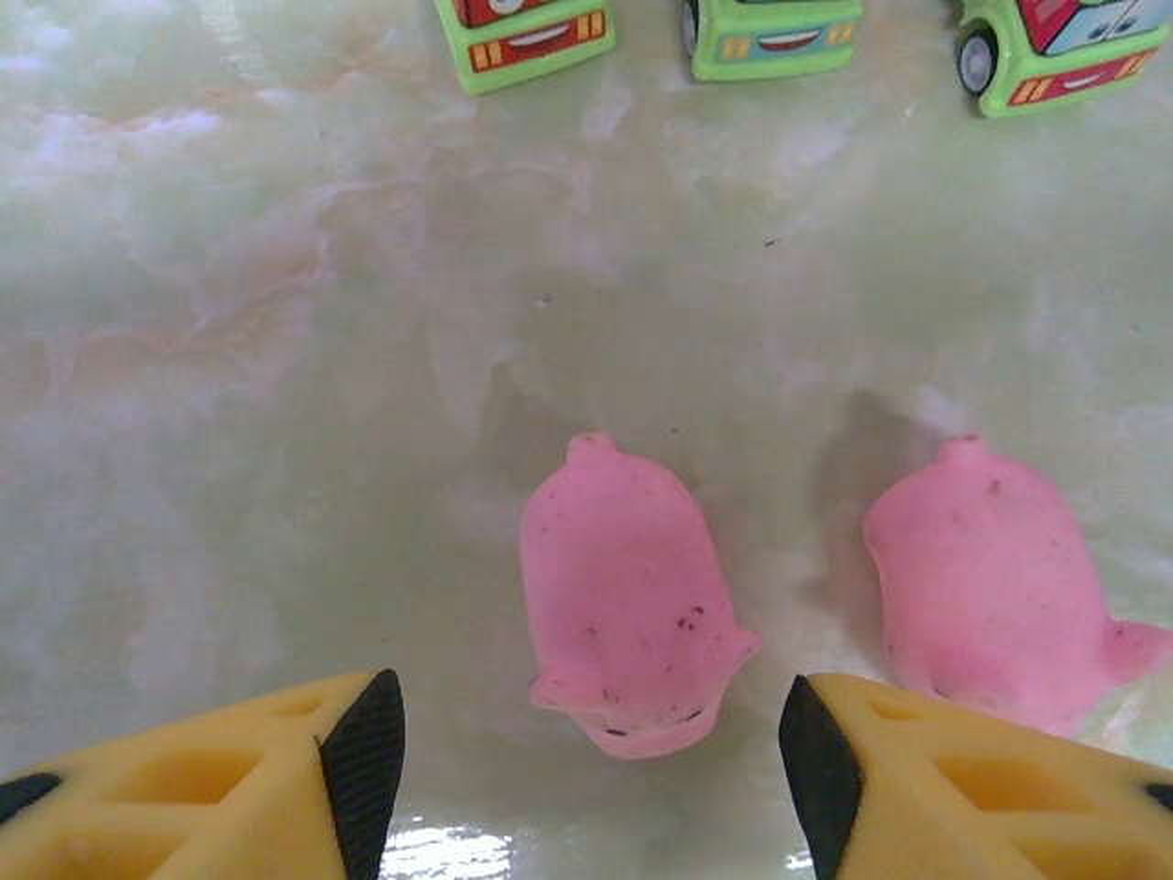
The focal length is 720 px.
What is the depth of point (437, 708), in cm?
12.5
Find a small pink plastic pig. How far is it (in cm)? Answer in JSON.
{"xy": [642, 646], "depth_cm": 10.0}
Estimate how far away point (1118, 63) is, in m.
0.123
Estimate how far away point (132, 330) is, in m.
0.134
